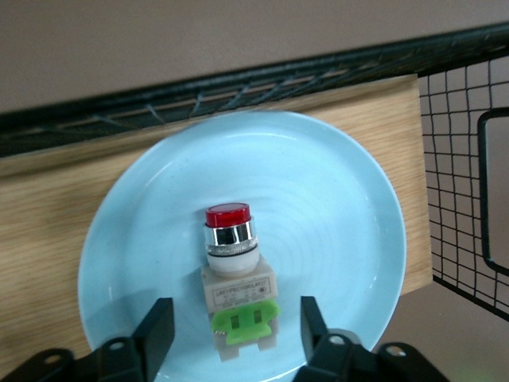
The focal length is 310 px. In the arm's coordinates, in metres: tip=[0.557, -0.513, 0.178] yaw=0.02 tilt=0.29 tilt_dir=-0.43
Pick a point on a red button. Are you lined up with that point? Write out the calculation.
Red button: pixel (235, 274)
Going straight down, the gripper lands at: (234, 302)
Gap right in the image ≈ 0.002 m
Gap up in the image ≈ 0.013 m
Image right, in the arm's axes = (cos(yaw), sin(yaw)) = (cos(0.02), sin(0.02)) = (1.000, 0.020)
Image up, in the arm's axes = (-sin(yaw), cos(yaw)) = (-0.020, 1.000)
Move = gap right · image right + gap up · image up = 0.002 · (1.000, 0.020) + 0.013 · (-0.020, 1.000) = (0.002, 0.013) m
Goal = tip + move = (0.557, -0.513) + (0.002, 0.013) = (0.559, -0.500) m
Length of the move = √(0.002² + 0.013²) = 0.013 m
Lined up (within 0.02 m)? 0.013 < 0.02, so yes
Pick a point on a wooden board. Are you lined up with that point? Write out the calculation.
Wooden board: pixel (48, 215)
Going straight down, the gripper lands at: (234, 302)
Gap right in the image ≈ -0.105 m
Gap up in the image ≈ 0.044 m
Image right, in the arm's axes = (cos(yaw), sin(yaw)) = (cos(0.02), sin(0.02)) = (1.000, 0.020)
Image up, in the arm's axes = (-sin(yaw), cos(yaw)) = (-0.020, 1.000)
Move = gap right · image right + gap up · image up = -0.105 · (1.000, 0.020) + 0.044 · (-0.020, 1.000) = (-0.106, 0.042) m
Goal = tip + move = (0.557, -0.513) + (-0.106, 0.042) = (0.451, -0.471) m
Length of the move = √((-0.106)² + 0.042²) = 0.114 m
Lined up (within 0.02 m)? 0.114 ≥ 0.02, so no
